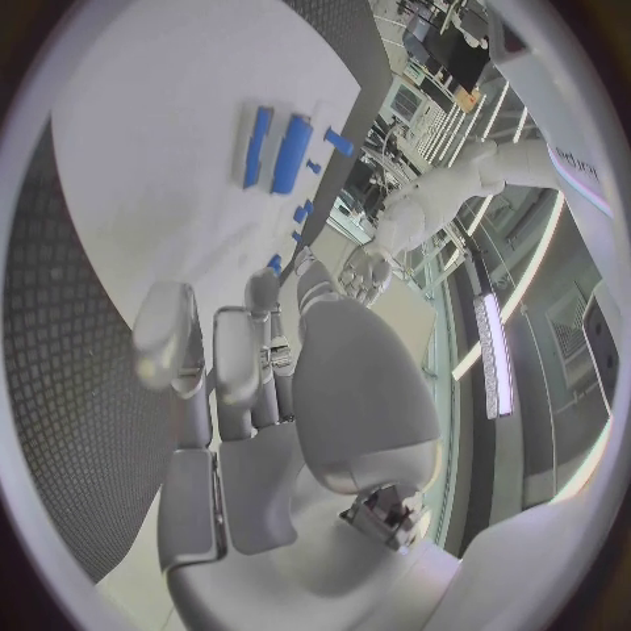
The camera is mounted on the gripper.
Input: distance the blocks seen at (288, 154) and the spot at (209, 186)
In metres, please. Number only.
Output: 0.073
Input: Please determine whether the blocks seen at (288, 154) is closer to the camera than the spot at (434, 199). Reply YES or NO.
Output: YES
Input: The spot at (327, 243) further away than the spot at (251, 238)? Reply YES or NO.
Output: YES
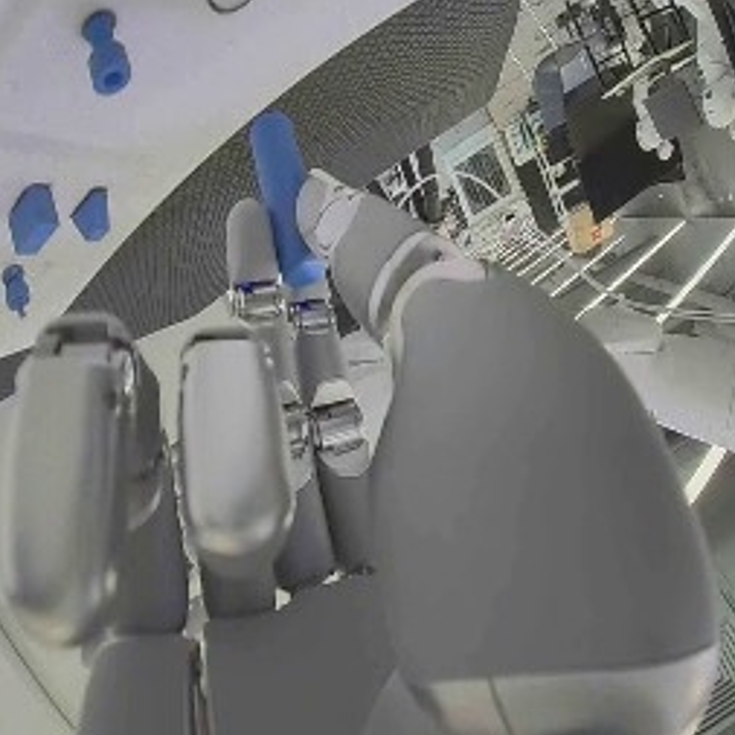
Input: distance the spot at (309, 65) and the spot at (236, 129)
In metres, please. Number only.
Output: 0.057
Input: Please determine whether the spot at (675, 42) is closer to the camera than the spot at (309, 65). Reply YES or NO.
Output: NO
Input: The spot at (402, 79) further away than the spot at (236, 129)? Reply YES or NO.
Output: YES
